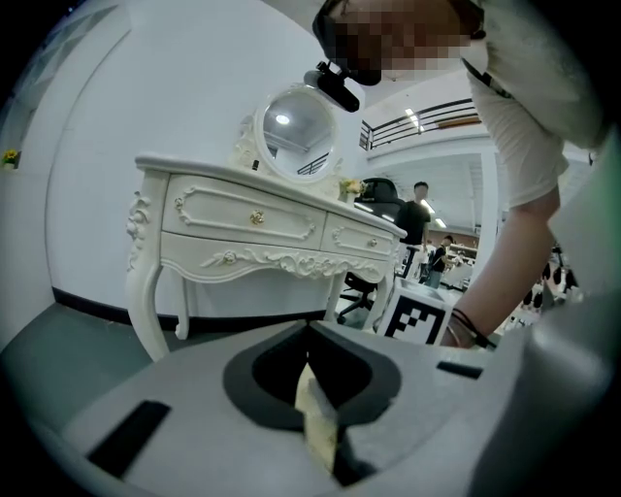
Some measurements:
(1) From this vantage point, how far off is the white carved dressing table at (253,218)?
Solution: roughly 29.0 cm
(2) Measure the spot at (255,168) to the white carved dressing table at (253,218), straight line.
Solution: roughly 41.8 cm
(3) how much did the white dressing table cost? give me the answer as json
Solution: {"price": null, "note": "can't tell from the photo"}
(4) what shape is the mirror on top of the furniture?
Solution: the mirror is round.
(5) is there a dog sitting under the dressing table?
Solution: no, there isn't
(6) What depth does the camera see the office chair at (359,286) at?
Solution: roughly 114.5 cm
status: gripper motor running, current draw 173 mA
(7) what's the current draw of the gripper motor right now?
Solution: the gripper motor is drawing 173 mA.
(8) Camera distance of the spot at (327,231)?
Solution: roughly 43.4 cm
